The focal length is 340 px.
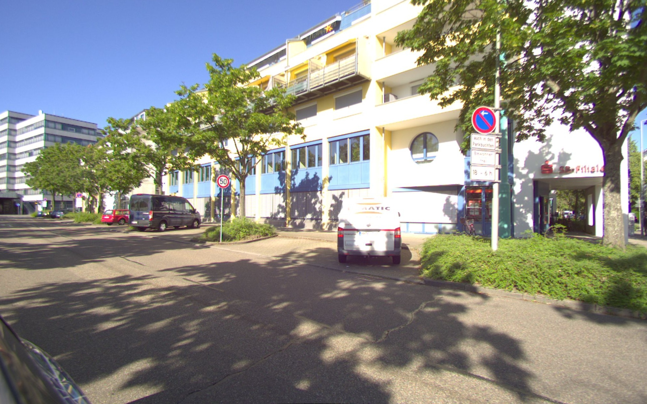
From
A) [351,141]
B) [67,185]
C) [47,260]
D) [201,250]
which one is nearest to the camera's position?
[47,260]

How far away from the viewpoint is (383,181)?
20247 mm

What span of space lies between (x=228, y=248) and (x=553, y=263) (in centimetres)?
1072

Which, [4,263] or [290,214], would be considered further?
[290,214]

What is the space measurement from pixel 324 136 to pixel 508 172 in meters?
11.6

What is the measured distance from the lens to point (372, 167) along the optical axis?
65.7 feet

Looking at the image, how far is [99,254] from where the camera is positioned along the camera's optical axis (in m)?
11.4

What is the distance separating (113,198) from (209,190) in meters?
35.9

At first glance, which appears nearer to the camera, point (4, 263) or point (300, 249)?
point (4, 263)

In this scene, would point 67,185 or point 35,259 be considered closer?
point 35,259

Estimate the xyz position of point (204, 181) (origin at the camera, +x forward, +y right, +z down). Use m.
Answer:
(35.80, -12.10, -1.97)

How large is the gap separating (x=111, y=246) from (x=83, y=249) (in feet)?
3.94

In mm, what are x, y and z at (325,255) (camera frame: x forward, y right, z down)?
(11500, 235, 1818)

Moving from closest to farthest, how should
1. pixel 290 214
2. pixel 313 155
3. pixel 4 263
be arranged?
pixel 4 263 < pixel 290 214 < pixel 313 155

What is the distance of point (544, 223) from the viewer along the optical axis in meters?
20.0

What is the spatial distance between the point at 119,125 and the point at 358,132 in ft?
58.9

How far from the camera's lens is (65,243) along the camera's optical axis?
1515 cm

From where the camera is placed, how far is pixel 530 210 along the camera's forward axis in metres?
17.2

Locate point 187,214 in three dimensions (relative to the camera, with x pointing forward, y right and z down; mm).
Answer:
(24971, -9733, 967)

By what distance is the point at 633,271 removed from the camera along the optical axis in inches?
213

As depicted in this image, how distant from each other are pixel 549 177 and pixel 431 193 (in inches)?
230

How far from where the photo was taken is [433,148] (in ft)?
64.8

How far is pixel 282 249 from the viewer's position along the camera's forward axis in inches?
514
